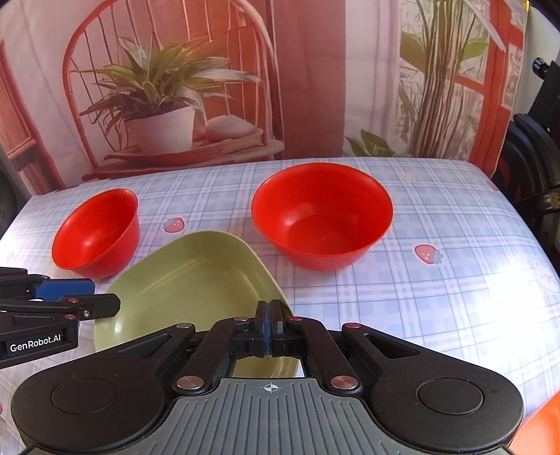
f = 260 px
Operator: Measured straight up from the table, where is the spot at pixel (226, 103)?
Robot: 5.8 centimeters.
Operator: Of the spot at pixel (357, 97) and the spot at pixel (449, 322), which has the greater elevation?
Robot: The spot at pixel (357, 97).
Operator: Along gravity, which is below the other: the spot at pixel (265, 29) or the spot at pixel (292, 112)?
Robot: The spot at pixel (292, 112).
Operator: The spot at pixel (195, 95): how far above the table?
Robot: 8.6 centimeters.
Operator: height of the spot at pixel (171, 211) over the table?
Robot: 0.0 centimeters.
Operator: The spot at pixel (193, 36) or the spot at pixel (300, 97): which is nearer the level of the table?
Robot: The spot at pixel (300, 97).
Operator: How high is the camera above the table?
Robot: 19.1 centimeters.
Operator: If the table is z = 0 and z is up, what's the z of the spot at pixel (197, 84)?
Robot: 10.5 centimeters.
